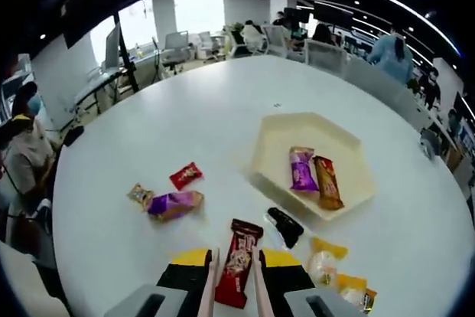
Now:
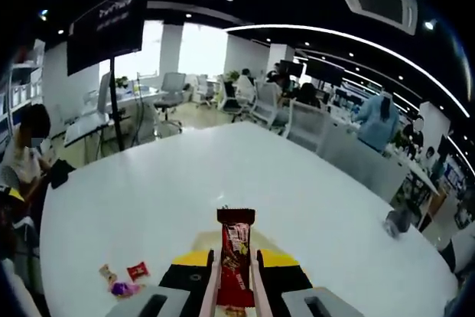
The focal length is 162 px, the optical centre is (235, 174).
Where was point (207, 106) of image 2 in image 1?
[215, 59]
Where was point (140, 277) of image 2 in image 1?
[189, 184]
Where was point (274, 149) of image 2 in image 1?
[304, 71]
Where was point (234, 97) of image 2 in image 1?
[244, 44]
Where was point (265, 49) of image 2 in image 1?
[265, 1]
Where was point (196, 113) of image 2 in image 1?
hidden
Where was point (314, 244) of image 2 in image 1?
[371, 141]
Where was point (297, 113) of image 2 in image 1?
[313, 52]
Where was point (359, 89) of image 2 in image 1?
[368, 37]
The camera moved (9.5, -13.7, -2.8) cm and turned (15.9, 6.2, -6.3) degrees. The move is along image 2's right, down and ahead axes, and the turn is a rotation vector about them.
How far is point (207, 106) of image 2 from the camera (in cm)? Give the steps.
In image 1: (215, 59)
Lens distortion: too large to triangulate
Estimated depth: about 425.7 cm
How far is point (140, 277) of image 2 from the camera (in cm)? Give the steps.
In image 1: (189, 184)
Lens distortion: too large to triangulate
Estimated depth: about 22.7 cm
